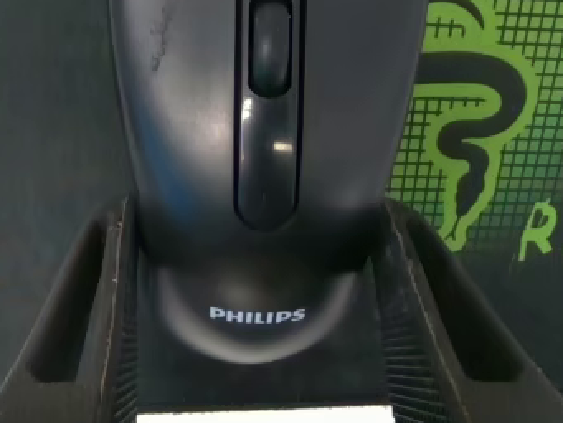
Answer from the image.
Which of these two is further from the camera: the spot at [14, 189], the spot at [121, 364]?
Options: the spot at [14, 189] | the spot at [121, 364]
the spot at [14, 189]
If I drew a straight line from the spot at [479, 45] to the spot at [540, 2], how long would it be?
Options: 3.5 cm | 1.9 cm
1.9 cm
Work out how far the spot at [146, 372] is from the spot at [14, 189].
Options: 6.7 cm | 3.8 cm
6.7 cm
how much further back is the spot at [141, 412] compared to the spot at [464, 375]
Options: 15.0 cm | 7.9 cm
7.9 cm
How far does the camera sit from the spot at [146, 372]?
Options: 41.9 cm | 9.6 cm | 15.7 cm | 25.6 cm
15.7 cm
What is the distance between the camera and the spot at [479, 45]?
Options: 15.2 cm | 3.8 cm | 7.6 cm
15.2 cm
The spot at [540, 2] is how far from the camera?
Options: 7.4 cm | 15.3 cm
15.3 cm
